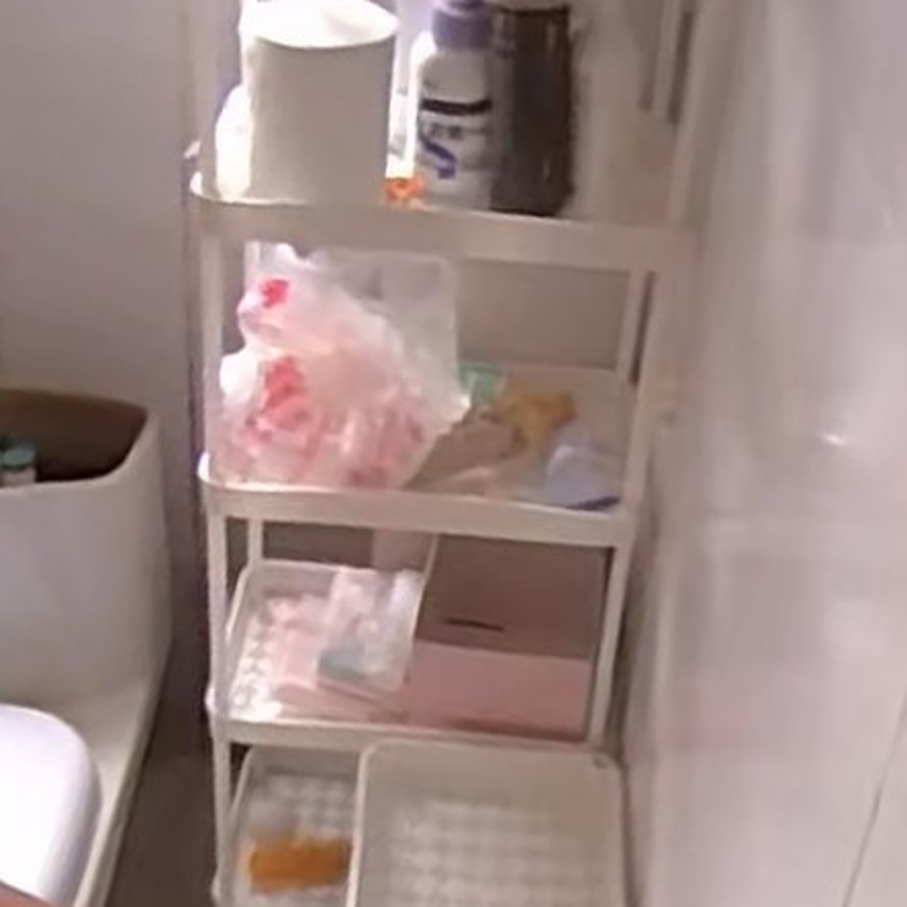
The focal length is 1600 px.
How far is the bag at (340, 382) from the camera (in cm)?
116.4
